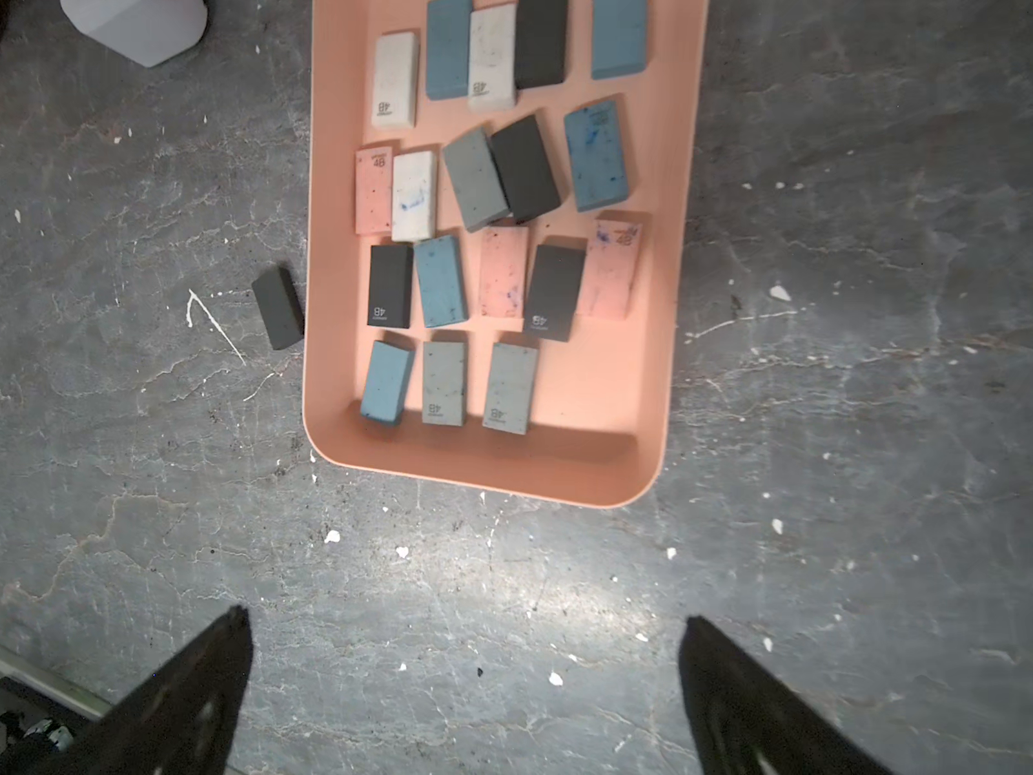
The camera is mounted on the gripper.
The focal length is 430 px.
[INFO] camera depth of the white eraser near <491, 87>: 233 mm
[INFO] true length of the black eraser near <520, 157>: 48 mm
